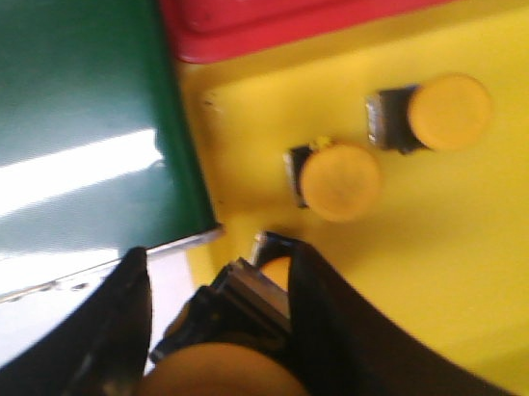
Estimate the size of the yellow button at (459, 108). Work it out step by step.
True size ≈ 3.9 cm
Opposite edges: (410, 125), (490, 99)
Size in pixels = √((490 − 410)² + (125 − 99)²) = 84 px
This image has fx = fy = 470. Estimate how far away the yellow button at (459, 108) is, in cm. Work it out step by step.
Depth = focal length × true size ÷ size in pixels = 470 × 3.9 ÷ 84 = 21.8 cm
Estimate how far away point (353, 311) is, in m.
0.08
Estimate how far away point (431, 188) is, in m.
0.30
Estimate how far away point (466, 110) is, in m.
0.22
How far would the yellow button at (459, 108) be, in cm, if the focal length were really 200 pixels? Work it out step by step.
Depth = focal length × true size ÷ size in pixels = 200 × 3.9 ÷ 84 = 9.3 cm
